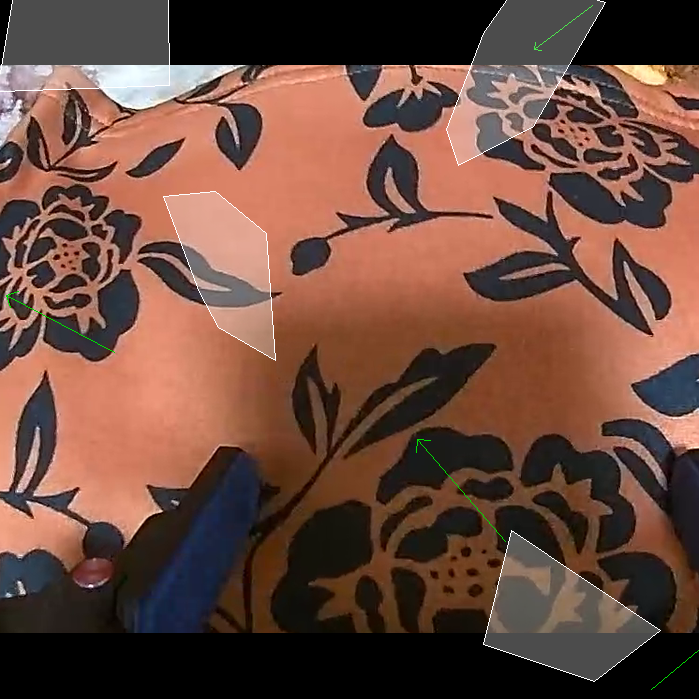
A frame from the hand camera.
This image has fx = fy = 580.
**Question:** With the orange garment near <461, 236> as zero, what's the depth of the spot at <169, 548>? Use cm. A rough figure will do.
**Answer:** -5cm

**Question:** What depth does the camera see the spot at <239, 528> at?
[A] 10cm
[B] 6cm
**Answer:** [A] 10cm

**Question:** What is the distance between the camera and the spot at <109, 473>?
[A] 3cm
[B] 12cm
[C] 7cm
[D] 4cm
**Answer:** [B] 12cm

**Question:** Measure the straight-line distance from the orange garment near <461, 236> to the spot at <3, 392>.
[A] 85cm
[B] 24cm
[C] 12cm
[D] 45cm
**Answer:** [C] 12cm

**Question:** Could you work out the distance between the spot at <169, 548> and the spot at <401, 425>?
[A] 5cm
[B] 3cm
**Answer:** [A] 5cm

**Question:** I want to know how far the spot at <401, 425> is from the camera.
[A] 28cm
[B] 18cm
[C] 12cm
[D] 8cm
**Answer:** [C] 12cm

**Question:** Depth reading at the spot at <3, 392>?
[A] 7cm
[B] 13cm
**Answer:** [B] 13cm

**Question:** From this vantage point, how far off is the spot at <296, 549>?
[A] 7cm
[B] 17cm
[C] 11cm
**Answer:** [C] 11cm

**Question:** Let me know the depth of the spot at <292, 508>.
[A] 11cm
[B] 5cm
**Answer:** [A] 11cm

